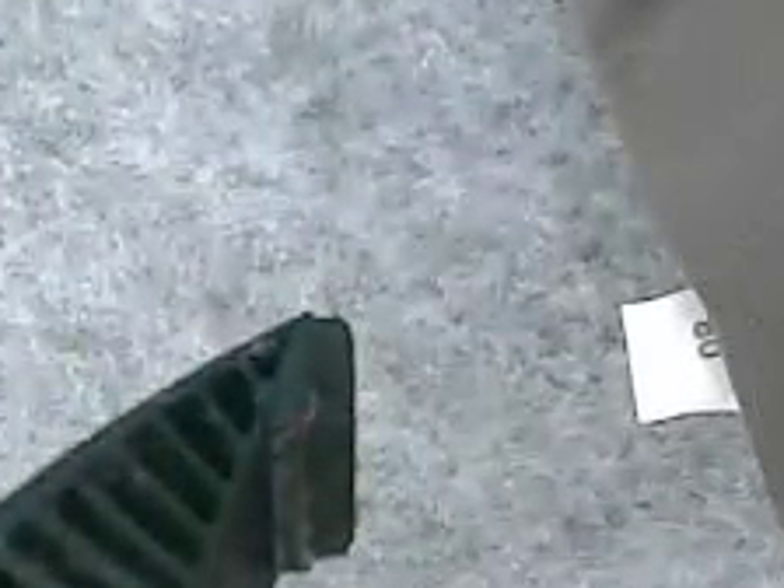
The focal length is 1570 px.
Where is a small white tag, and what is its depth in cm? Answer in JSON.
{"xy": [680, 372], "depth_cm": 17.5}
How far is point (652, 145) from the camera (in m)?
0.162
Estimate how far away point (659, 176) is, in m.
0.164
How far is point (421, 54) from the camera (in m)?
0.181
